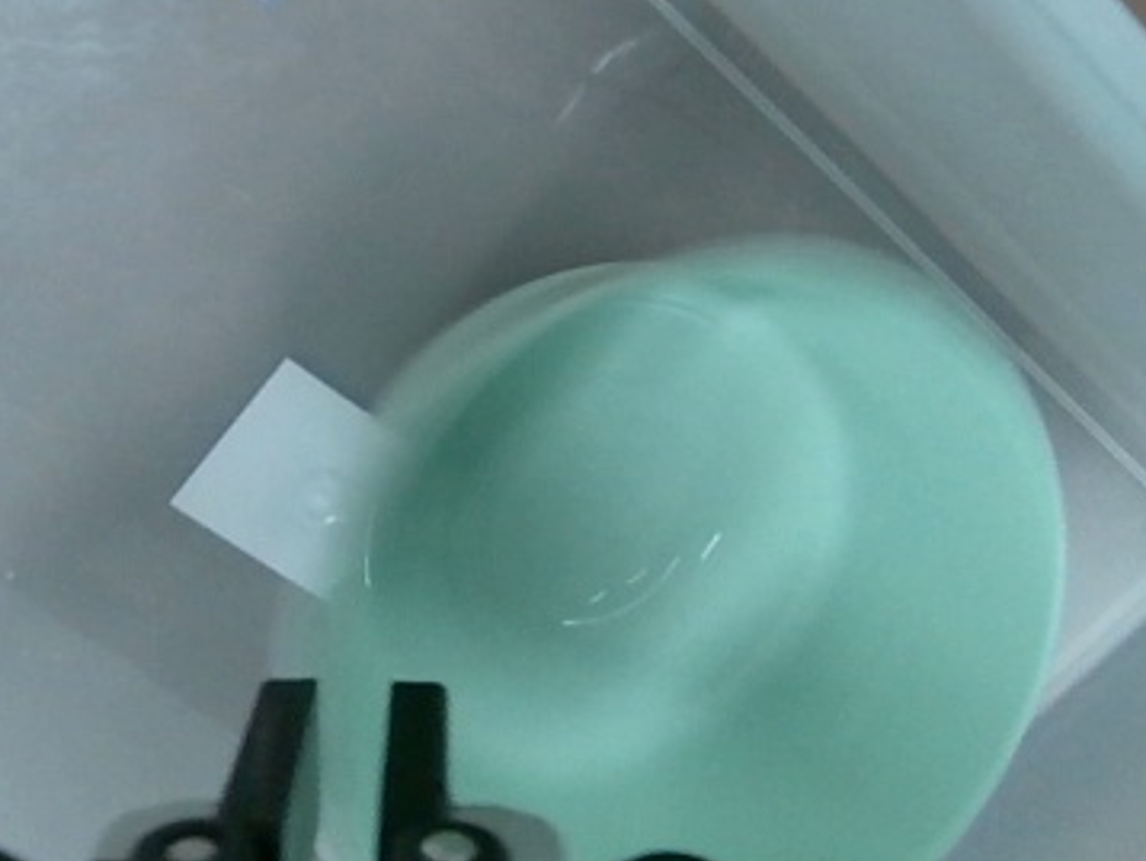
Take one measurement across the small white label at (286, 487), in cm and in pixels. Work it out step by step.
Real size ≈ 3.2 cm
Endpoints: (244, 551), (344, 402)
Size in the image = √((344 - 244)² + (551 - 402)²) = 179 px
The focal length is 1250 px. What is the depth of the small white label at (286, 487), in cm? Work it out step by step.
Distance = focal length × real size / size in the image = 1250 × 3.2 / 179 = 22.3 cm
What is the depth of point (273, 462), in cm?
21.0
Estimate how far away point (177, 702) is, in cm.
22.3
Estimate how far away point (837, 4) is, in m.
0.201
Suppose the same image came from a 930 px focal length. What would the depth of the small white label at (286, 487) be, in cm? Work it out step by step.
Distance = focal length × real size / size in the image = 930 × 3.2 / 179 = 16.6 cm
